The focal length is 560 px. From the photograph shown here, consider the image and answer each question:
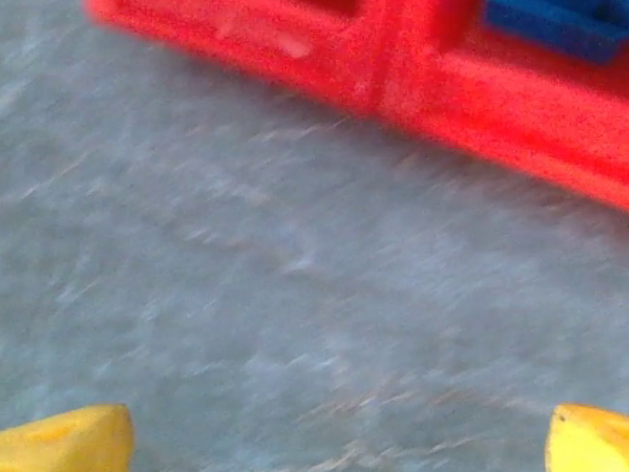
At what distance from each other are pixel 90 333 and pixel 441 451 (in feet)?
0.44

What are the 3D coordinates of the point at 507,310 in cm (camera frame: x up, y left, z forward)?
(-2.5, -6.5, 18.6)

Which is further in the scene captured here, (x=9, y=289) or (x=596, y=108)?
(x=9, y=289)

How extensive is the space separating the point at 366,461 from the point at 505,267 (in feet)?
0.26

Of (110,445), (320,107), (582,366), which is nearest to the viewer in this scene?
(110,445)

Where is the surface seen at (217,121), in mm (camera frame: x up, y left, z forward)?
(46, 39, 225)

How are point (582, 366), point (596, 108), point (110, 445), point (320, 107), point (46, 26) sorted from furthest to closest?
point (46, 26), point (320, 107), point (582, 366), point (596, 108), point (110, 445)

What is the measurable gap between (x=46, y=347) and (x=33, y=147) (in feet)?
0.28

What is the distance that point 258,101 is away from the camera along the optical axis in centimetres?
22.3

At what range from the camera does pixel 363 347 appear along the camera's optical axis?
193 mm

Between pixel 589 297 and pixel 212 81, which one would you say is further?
pixel 212 81

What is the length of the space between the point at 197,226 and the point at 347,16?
101mm

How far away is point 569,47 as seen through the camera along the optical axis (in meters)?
0.19

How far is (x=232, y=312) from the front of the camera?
20.6 centimetres

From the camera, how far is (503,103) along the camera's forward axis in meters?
0.16

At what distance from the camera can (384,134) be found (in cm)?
21.0

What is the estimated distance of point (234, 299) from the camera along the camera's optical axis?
0.677 feet

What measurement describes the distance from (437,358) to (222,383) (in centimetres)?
7.6

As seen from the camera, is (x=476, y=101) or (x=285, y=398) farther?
(x=285, y=398)

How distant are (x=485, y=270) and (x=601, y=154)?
0.06 m

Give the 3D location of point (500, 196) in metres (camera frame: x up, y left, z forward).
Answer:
(0.014, -0.066, 0.196)

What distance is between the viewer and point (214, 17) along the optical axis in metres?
0.19

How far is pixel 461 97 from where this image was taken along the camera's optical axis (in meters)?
0.17
